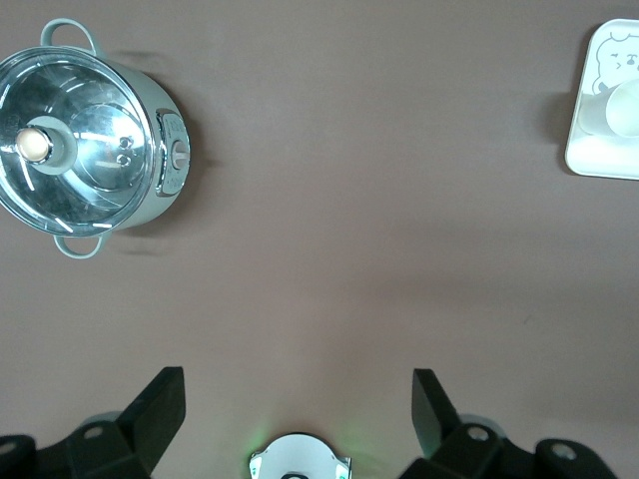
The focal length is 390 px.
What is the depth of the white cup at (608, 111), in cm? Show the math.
True size ≈ 5.9 cm
Edge pixels: (608, 90), (608, 136)
Apparent size = 136 - 90 = 46 px
Distance = focal length * true size / apparent size = 390 * 5.9 / 46 = 50.0 cm
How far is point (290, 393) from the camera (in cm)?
71.3
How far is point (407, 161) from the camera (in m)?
0.616
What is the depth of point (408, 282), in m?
0.658
